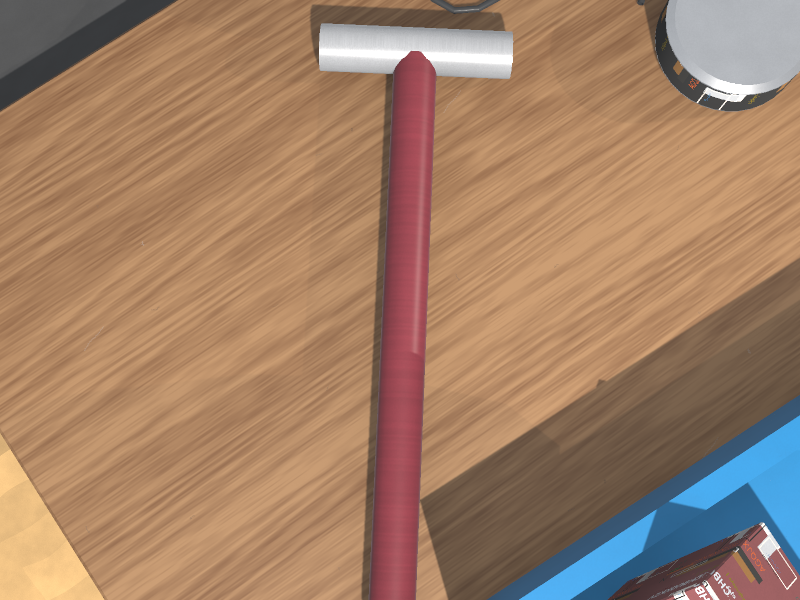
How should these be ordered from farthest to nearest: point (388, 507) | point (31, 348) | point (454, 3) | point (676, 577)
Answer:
point (454, 3), point (31, 348), point (388, 507), point (676, 577)

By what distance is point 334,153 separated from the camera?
644 millimetres

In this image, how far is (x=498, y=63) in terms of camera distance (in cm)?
63.0

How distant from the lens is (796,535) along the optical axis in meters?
0.602

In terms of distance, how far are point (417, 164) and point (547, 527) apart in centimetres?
21.2

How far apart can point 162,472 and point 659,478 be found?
27.3 centimetres

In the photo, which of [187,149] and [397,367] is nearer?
[397,367]

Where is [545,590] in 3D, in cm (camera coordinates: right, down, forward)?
(6.9, 13.8, 52.6)

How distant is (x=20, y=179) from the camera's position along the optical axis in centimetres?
63.9

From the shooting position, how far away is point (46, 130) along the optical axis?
0.645 metres

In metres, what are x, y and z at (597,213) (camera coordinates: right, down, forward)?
(0.114, -0.050, 0.638)

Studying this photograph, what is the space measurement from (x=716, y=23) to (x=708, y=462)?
245mm

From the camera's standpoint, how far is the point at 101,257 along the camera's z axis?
63.1 centimetres

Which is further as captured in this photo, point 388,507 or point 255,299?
point 255,299

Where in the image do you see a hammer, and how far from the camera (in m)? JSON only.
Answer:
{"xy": [406, 260], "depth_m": 0.606}

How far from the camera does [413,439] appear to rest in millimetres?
590

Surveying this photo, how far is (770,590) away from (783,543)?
0.323 feet

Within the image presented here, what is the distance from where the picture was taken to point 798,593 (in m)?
0.521
